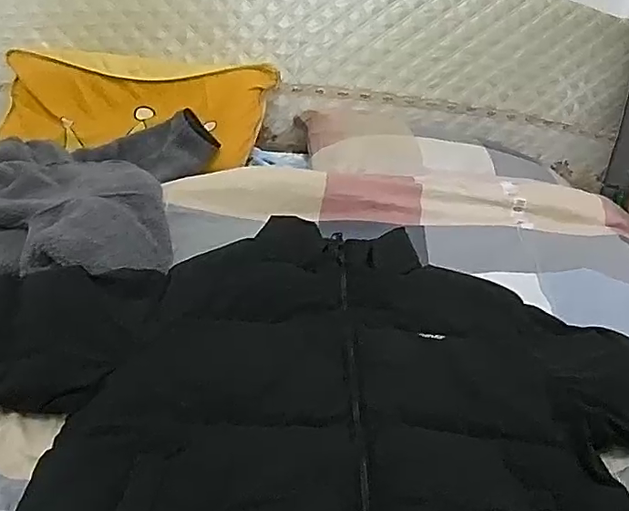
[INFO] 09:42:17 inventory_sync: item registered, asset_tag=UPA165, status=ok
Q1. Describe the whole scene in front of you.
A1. I see a bed covered with patchwork-checked bedding, with a dark zip-up padded jacket spread across the front. A grey fleecy garment lies on the left, near a yellow pillow, and a checked pillow rests further back. Behind the bed is a pale surface with a quilted diamond pattern.

Q2. Out of the grey fleece garment at (2, 219) and the black puffer jacket at (330, 484), which one is the farther away?
A2. grey fleece garment

Q3. Looking at this photo, what's the depth of the yellow pillow at (130, 110) (inches)? Number only.
A3. 46

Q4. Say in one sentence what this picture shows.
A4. A black puffer jacket is laid out on a bed with checked bedding, next to a grey fleecy garment and some pillows.

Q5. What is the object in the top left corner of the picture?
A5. A yellow pillow

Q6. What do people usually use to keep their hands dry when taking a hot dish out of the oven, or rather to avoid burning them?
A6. Oven mitts

Q7. The surface at (205, 328) is how far from the camera (inches)? Number only.
A7. 23

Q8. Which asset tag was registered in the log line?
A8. UPA165

Q9. Please verify whether the lens is less than 90 in from the surface at (121, 41).
A9. Yep

